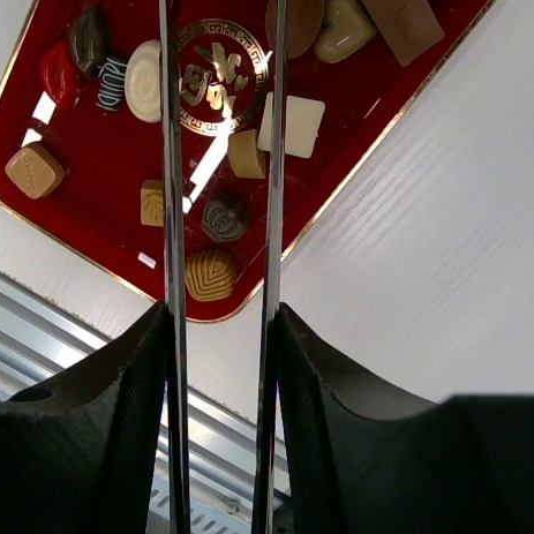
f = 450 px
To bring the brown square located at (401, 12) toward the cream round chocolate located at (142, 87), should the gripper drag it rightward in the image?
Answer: no
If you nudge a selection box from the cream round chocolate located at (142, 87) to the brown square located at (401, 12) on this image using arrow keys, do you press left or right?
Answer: right
